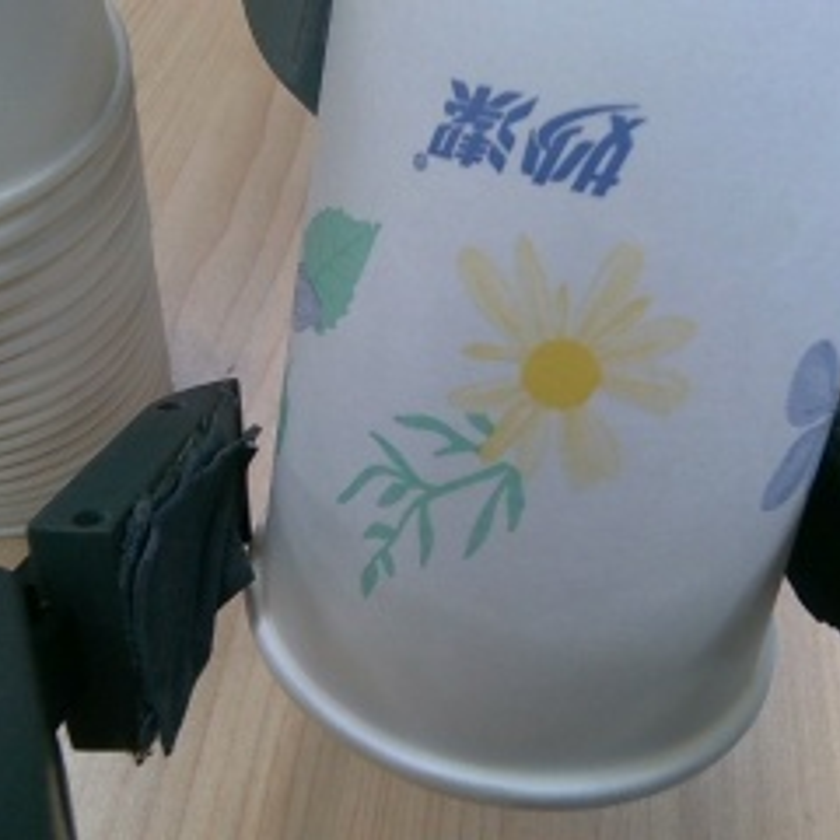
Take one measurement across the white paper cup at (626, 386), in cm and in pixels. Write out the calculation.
True span: about 5.0 cm
Edge pixels: (295, 341), (829, 415)
Span in pixels = sqrt((829 - 295)^2 + (415 - 341)^2) = 539 px
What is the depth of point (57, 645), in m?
0.068
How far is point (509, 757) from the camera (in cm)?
7.4
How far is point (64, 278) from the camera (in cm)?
11.8
